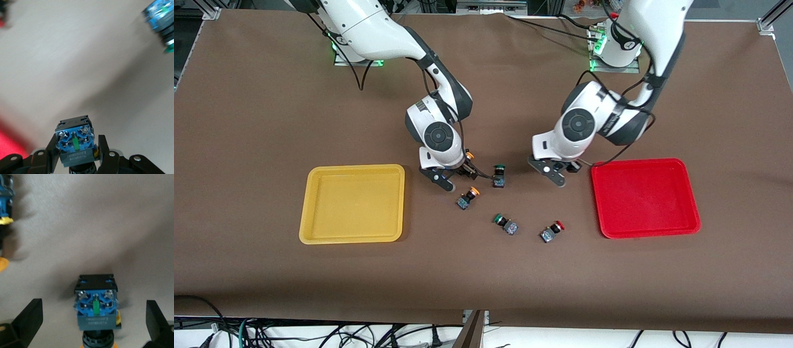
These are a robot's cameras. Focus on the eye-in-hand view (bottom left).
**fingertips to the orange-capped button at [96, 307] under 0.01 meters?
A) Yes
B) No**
B) No

